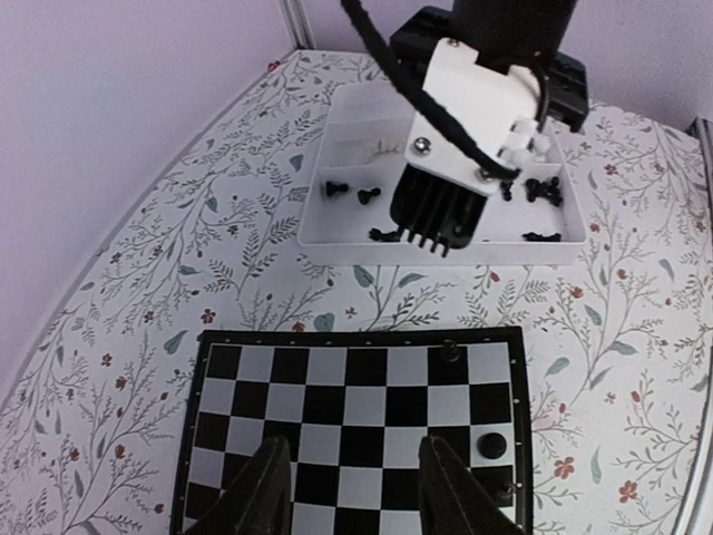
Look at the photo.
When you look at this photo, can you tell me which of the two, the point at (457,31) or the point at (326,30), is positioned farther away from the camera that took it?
the point at (326,30)
